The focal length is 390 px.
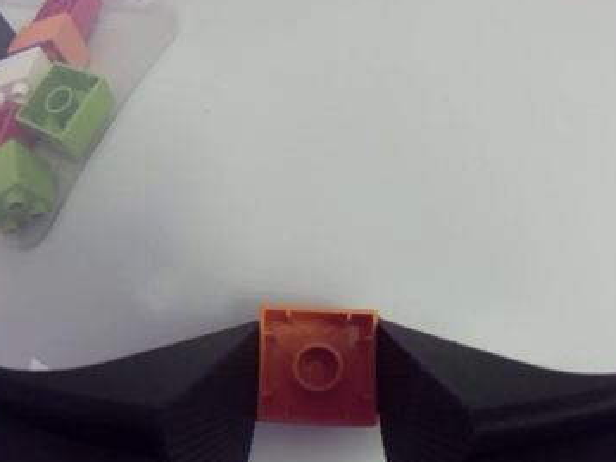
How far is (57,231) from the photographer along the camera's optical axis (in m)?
0.138

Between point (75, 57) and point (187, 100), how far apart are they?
6.9 centimetres

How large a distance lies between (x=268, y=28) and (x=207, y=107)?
55mm

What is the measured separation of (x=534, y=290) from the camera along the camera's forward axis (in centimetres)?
13.1

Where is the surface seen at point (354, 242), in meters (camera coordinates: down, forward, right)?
(0.004, 0.137, 0.016)

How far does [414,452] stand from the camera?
0.062 m

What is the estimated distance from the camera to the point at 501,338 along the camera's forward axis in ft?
0.409

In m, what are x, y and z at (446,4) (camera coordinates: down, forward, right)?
(-0.127, 0.183, 0.076)

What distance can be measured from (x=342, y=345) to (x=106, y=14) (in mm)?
218

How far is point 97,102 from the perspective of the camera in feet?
0.456

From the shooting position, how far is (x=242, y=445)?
80 mm

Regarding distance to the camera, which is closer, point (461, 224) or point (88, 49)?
point (461, 224)

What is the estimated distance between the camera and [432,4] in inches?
7.20

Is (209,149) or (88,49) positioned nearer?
(209,149)

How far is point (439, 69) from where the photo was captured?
0.165 m

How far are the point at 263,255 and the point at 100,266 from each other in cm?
6.3

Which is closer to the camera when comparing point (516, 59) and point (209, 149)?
point (209, 149)

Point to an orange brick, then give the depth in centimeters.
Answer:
(318,369), 9.6 centimeters
